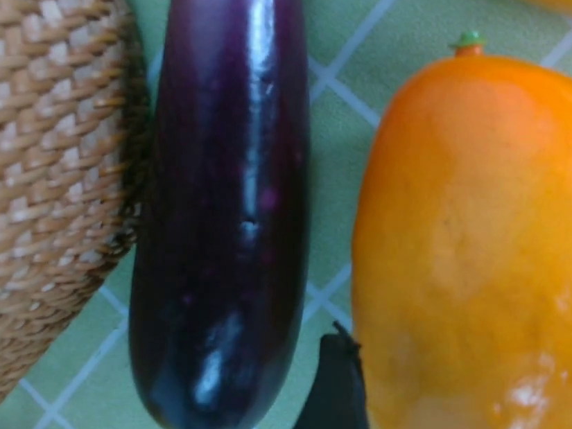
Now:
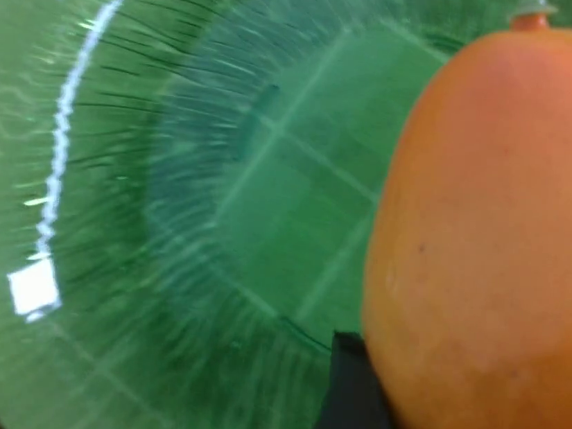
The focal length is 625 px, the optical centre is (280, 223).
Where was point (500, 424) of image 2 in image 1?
moved
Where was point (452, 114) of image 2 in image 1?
moved
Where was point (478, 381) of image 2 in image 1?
moved
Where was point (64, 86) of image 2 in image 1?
out of view
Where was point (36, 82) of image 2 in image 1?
out of view
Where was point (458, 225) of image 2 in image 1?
moved
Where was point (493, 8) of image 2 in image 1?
out of view
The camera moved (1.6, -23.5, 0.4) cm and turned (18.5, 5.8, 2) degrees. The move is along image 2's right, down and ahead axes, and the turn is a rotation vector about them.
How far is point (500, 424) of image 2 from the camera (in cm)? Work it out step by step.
Match in image 1: it moved, so can't triangulate
Depth ≈ 7.8 cm
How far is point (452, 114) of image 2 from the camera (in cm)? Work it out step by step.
Match in image 1: it moved, so can't triangulate
Depth ≈ 8.8 cm
